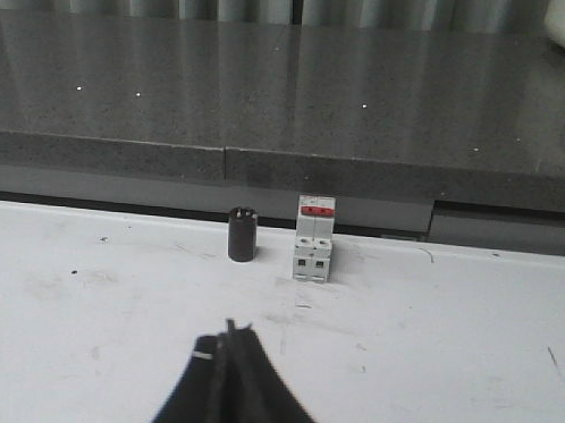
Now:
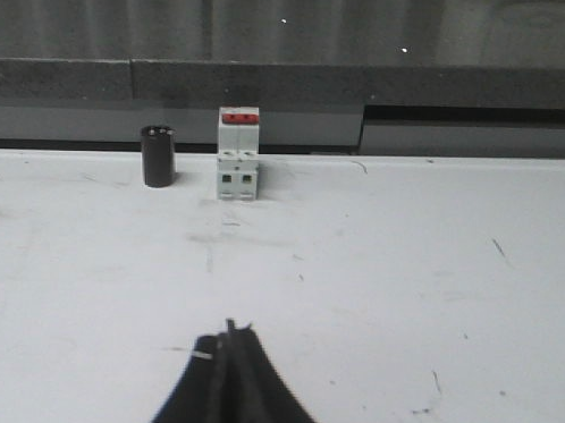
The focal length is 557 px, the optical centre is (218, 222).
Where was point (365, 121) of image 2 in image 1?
[435, 211]
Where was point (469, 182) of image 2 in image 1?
[531, 280]
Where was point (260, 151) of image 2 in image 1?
[335, 232]
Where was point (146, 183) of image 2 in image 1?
[231, 256]
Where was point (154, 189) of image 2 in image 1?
[237, 264]
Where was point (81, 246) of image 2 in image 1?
[173, 316]
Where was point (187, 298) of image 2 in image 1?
hidden
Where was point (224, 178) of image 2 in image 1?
[299, 262]
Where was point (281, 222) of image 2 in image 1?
[349, 308]
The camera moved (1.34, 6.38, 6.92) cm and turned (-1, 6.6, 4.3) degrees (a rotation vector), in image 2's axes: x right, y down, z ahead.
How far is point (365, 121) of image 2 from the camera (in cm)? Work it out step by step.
Match in image 1: (435, 211)
Lens distortion: small
Corrected for the turn = (435, 211) rotated by (1, -6.6, -4.3) degrees = (362, 189)
Shift in y = 189 − 121 = 68 px
Pixels from centre = 189 − 222 = -33 px
Depth = (focal length × move down − pixels from centre × move ahead) ÷ shift = (557 × 6.38 − (-33) × 6.92) ÷ 68 = (3553.66 − (-228.36)) ÷ 68 = 3782.02 ÷ 68 = 55.6 cm
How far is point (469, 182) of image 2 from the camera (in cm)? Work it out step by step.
Match in image 1: (531, 280)
Lens distortion: small
Corrected for the turn = (531, 280) rotated by (1, -6.6, -4.3) degrees = (454, 247)
Shift in y = 247 − 182 = 65 px
Pixels from centre = 247 − 222 = 25 px
Depth = (focal length × move down − pixels from centre × move ahead) ÷ shift = (557 × 6.38 − 25 × 6.92) ÷ 65 = (3553.66 − 173) ÷ 65 = 3380.66 ÷ 65 = 52.0 cm
